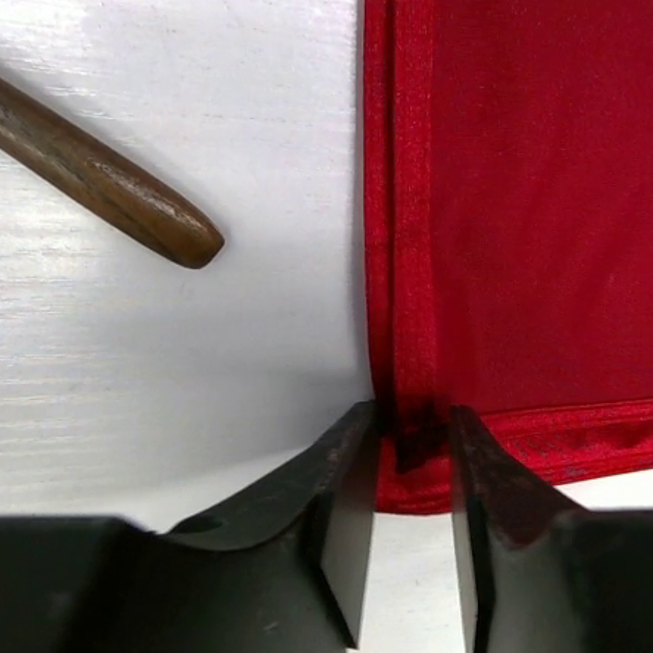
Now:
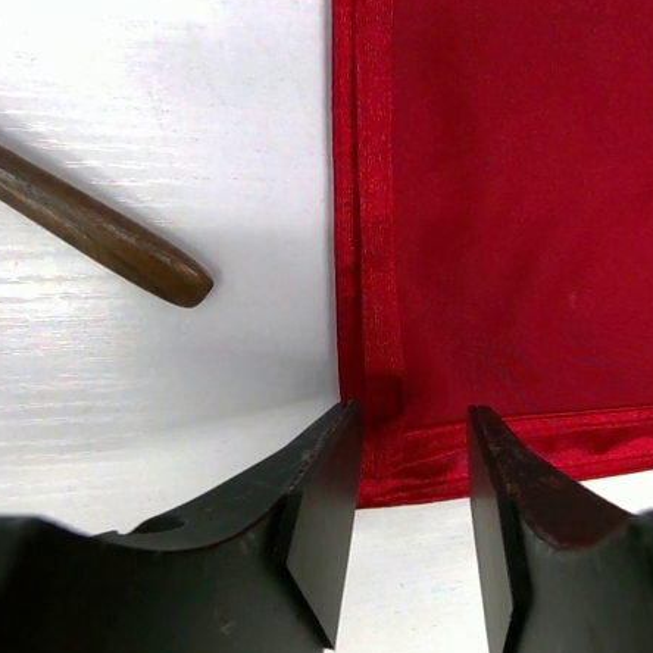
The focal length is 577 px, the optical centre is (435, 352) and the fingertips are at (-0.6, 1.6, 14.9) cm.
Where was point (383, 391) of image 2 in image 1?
[412, 383]
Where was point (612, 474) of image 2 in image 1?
[638, 468]
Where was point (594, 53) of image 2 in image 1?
[652, 3]
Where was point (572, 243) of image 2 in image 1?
[615, 219]
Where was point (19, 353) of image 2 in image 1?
out of view
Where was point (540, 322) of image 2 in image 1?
[577, 306]
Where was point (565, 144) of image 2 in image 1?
[614, 108]
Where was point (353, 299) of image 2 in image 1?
[384, 281]
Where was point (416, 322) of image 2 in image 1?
[450, 304]
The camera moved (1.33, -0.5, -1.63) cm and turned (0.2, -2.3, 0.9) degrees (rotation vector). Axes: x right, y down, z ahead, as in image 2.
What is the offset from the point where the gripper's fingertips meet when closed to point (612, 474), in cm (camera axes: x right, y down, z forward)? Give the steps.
In image 1: (638, 468)
Lens distortion: small
Without the rotation = (638, 468) rotated by (-0.2, 2.3, -0.9) degrees = (666, 468)
Disparity in x = 666 - 612 = 54 px
Pixels from centre = 666 - 435 = 231 px
Depth = (focal length × move right - pixels from centre × move ahead) / disparity = (577 × 1.33 - 231 × (-1.63)) / 54 = (767.41 - (-376.53)) / 54 = 1143.94 / 54 = 21.2 cm
Right of the camera = (x - centre x) × depth / focal length = (612 - 435) × 21.2 / 577 = 6.5 cm
Down from the camera = (y - centre y) × depth / focal length = (474 - 352) × 21.2 / 577 = 4.5 cm
Offset = (right, down, depth) - fingertips = (6.5, 4.5, 21.2) - (-0.6, 1.6, 14.9) = (7.1, 2.9, 6.3) cm
Would the fingertips close on that exact spot? no
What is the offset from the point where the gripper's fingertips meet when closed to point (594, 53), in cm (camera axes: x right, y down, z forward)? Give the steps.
In image 1: (652, 3)
Lens distortion: small
Without the rotation = (652, 3) rotated by (-0.2, 2.3, -0.9) degrees = (673, -3)
Disparity in x = 673 - 594 = 79 px
Pixels from centre = 673 - 435 = 238 px
Depth = (focal length × move right - pixels from centre × move ahead) / disparity = (577 × 1.33 - 238 × (-1.63)) / 79 = (767.41 - (-387.94)) / 79 = 1155.35 / 79 = 14.6 cm
Right of the camera = (x - centre x) × depth / focal length = (594 - 435) × 14.6 / 577 = 4.0 cm
Down from the camera = (y - centre y) × depth / focal length = (53 - 352) × 14.6 / 577 = -7.6 cm
Offset = (right, down, depth) - fingertips = (4.0, -7.6, 14.6) - (-0.6, 1.6, 14.9) = (4.6, -9.2, -0.3) cm
Would the fingertips close on that exact spot? no
